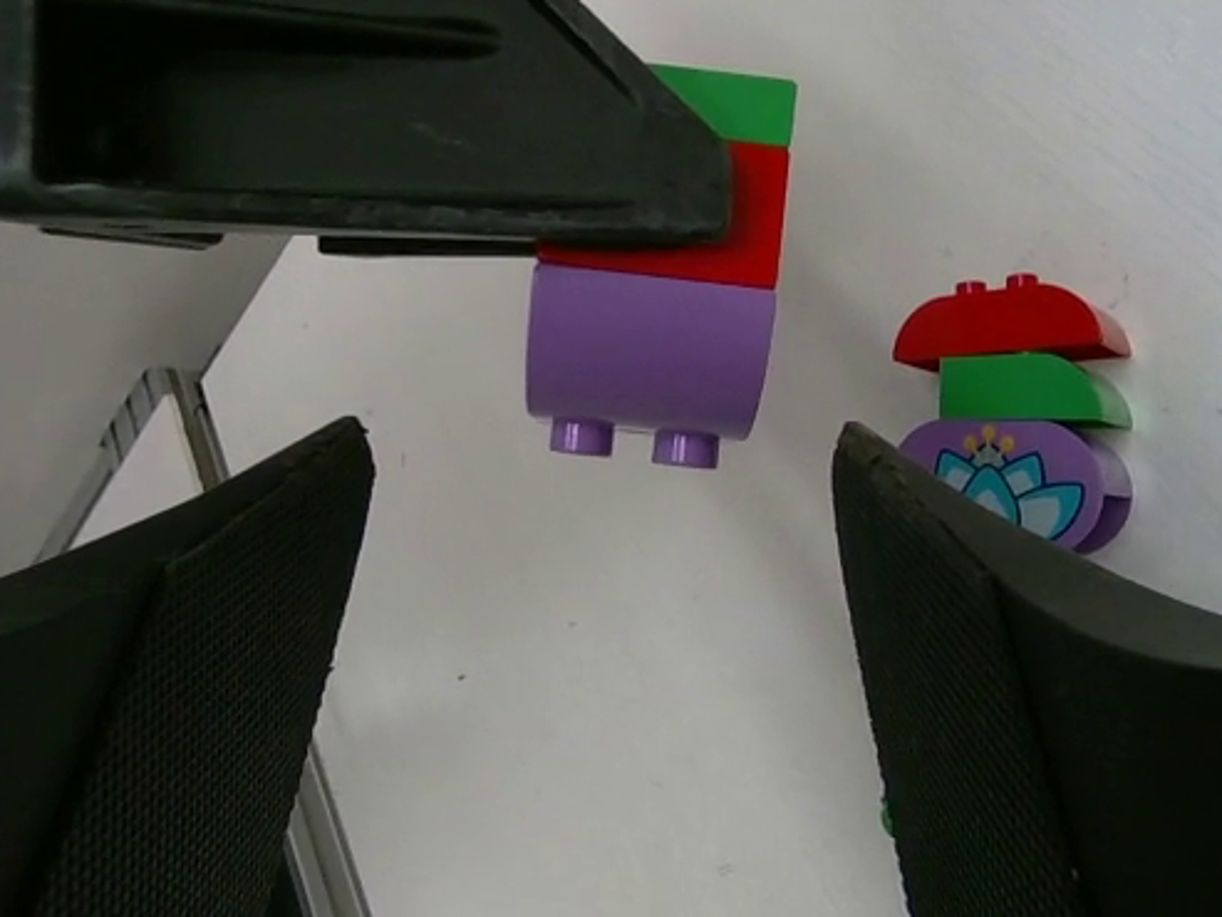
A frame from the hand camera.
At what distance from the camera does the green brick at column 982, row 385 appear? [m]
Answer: about 0.290 m
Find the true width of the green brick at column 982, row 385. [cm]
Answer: about 1.9 cm
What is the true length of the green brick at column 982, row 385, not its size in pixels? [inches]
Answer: about 1.9 in
